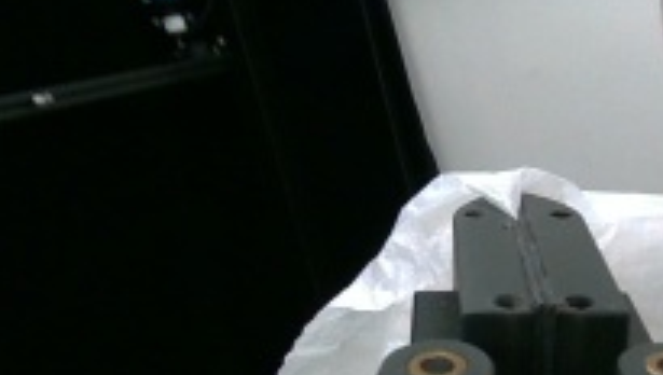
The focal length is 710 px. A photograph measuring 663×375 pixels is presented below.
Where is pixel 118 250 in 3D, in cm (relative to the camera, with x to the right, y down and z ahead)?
(-41.6, 12.8, 149.2)

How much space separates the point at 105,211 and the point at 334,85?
62.3 centimetres

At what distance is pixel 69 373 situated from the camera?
4.583 ft

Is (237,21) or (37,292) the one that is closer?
(37,292)

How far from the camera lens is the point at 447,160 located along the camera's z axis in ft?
6.644

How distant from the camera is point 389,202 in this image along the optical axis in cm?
184.1

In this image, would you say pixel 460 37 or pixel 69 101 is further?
pixel 460 37

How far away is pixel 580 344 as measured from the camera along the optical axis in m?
0.077

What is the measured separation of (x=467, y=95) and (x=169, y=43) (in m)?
0.789

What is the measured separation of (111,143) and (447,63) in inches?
35.85

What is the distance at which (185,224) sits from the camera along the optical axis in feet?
5.296

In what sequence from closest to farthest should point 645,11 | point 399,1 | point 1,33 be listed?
point 1,33 < point 645,11 < point 399,1

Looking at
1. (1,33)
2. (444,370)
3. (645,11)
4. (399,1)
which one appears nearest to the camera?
(444,370)

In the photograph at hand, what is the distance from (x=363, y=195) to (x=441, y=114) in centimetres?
35.2

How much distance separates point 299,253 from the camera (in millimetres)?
1747

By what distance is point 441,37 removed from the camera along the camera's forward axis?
75.41 inches

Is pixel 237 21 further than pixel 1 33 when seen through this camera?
Yes

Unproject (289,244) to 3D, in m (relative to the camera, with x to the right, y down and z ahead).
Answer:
(-0.093, 0.139, 1.748)

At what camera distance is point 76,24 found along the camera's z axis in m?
1.463

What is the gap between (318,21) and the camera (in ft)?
5.711

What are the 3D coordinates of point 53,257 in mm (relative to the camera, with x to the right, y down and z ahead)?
(-501, 130, 1393)

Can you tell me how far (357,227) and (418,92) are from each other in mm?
443

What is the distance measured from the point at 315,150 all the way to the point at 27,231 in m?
0.704
